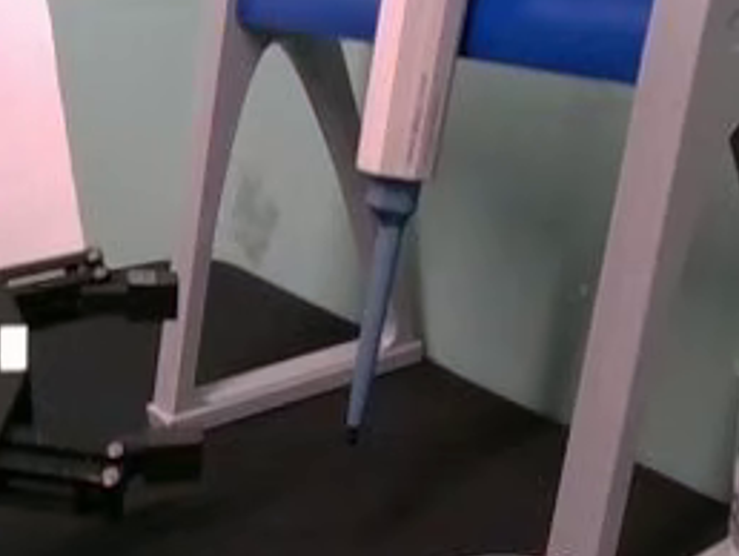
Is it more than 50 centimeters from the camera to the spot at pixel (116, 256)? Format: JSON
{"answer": true}
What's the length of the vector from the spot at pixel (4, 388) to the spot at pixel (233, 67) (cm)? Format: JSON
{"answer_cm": 24.7}
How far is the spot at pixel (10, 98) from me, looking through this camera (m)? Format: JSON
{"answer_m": 1.057}
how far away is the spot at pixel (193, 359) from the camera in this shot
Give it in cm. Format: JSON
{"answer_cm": 57.8}
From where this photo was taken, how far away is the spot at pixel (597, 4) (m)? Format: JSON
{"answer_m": 0.369}
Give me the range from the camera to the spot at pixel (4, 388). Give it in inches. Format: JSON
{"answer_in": 13.7}
